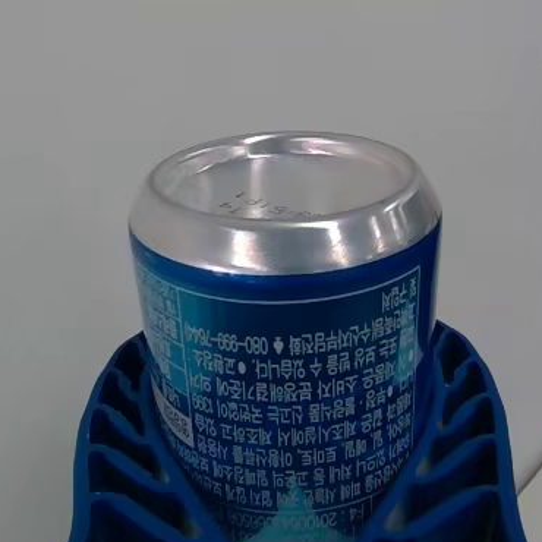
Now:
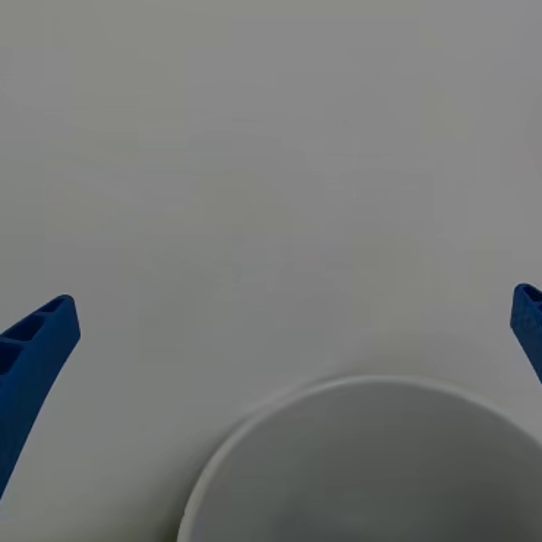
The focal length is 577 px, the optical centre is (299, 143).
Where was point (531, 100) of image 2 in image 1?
[445, 191]
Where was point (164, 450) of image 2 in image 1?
out of view
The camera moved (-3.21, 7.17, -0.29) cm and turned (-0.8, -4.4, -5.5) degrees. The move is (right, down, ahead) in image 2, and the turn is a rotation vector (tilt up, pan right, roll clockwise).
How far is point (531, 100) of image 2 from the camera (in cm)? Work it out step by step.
Same point in image 1: (445, 191)
Lens distortion: small
Without the rotation = (445, 191) rotated by (0.8, 4.4, 5.5) degrees = (488, 200)
Shift in y = 200 - 100 = 100 px
Pixels from centre = 200 - 143 = 57 px
Depth = (focal length × move down - pixels from centre × move ahead) / shift = (577 × 7.17 - 57 × (-0.29)) / 100 = (4137.09 - (-16.53)) / 100 = 4153.62 / 100 = 41.5 cm
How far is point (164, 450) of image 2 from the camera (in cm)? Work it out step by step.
Same point in image 1: out of view, so can't triangulate
Depth ≈ 31.3 cm
